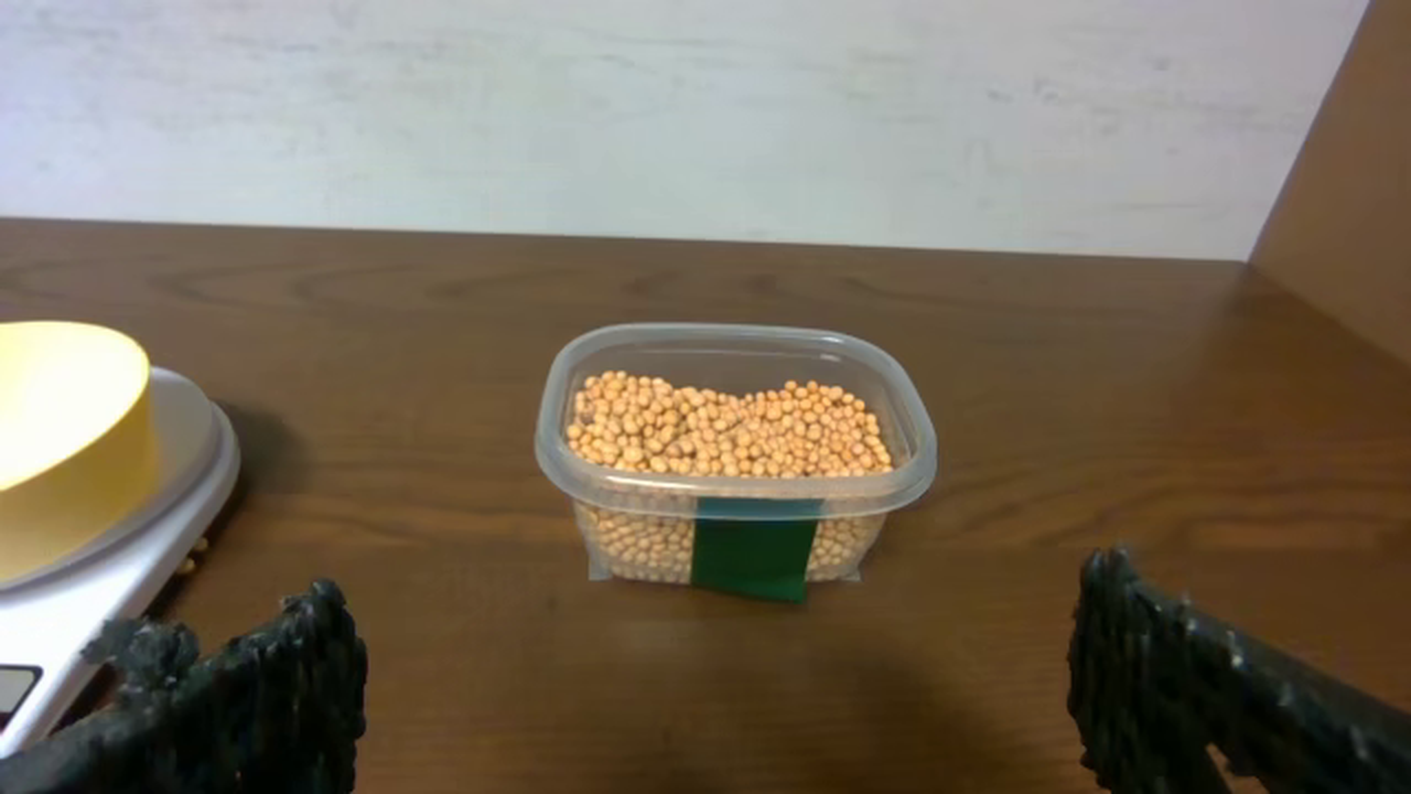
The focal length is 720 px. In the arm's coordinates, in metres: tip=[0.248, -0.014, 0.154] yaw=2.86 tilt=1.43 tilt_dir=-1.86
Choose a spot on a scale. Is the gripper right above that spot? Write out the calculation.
Scale: at (100, 585)
Where the gripper would land: below the picture
Error right in the picture ~ -0.217 m
Error up in the picture ~ 0.120 m
Picture right, in the arm's axes = (cos(yaw), sin(yaw)) = (cos(2.86), sin(2.86)) = (-0.961, 0.278)
Picture up, in the arm's axes = (-sin(yaw), cos(yaw)) = (-0.278, -0.961)
Move = error right * picture right + error up * picture up = -0.217 * (-0.961, 0.278) + 0.120 * (-0.278, -0.961) = (0.175, -0.176) m
Goal = tip + move = (0.248, -0.014) + (0.175, -0.176) = (0.423, -0.190) m
Length of the move = sqrt(0.175**2 + (-0.176)**2) = 0.248 m
Lined up (within 0.02 m)? 0.248 >= 0.02, so no
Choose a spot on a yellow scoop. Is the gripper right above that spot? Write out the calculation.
Yellow scoop: at (76, 409)
Where the gripper would land: below the picture
Error right in the picture ~ -0.245 m
Error up in the picture ~ 0.172 m
Picture right, in the arm's axes = (cos(yaw), sin(yaw)) = (cos(2.86), sin(2.86)) = (-0.961, 0.278)
Picture up, in the arm's axes = (-sin(yaw), cos(yaw)) = (-0.278, -0.961)
Move = error right * picture right + error up * picture up = -0.245 * (-0.961, 0.278) + 0.172 * (-0.278, -0.961) = (0.188, -0.233) m
Goal = tip + move = (0.248, -0.014) + (0.188, -0.233) = (0.436, -0.247) m
Length of the move = sqrt(0.188**2 + (-0.233)**2) = 0.299 m
Lined up (within 0.02 m)? 0.299 >= 0.02, so no
